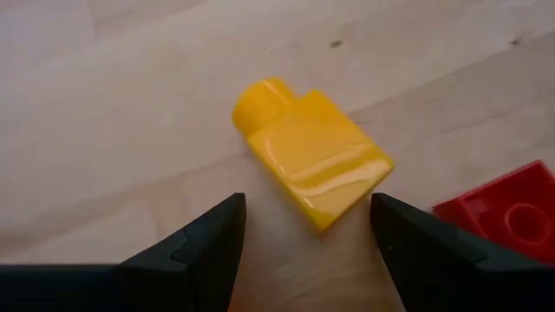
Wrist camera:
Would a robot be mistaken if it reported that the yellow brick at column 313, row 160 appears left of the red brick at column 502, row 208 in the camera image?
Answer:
no
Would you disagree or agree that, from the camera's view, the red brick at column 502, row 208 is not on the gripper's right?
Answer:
disagree
